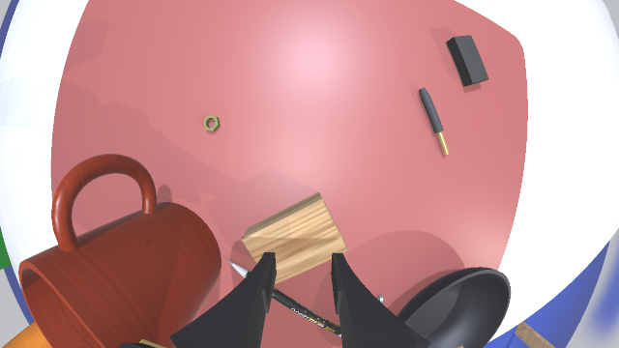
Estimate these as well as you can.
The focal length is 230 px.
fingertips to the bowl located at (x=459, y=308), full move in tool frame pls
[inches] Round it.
6 in right, then 4 in down, then 1 in forward
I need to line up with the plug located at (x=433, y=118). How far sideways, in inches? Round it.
3 in right
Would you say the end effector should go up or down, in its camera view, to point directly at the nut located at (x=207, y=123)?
up
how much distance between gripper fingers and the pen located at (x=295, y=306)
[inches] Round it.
3 in
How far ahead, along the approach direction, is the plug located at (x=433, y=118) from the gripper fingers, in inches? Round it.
2 in
